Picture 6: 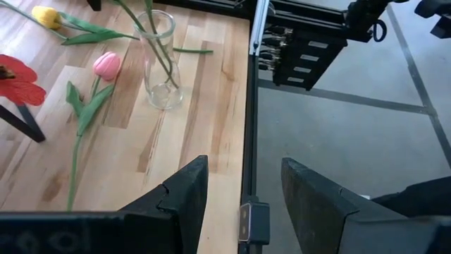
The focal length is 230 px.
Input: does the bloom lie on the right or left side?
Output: Left.
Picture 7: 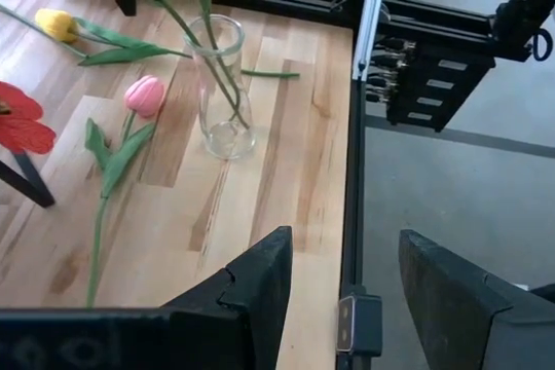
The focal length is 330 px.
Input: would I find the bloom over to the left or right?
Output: Left.
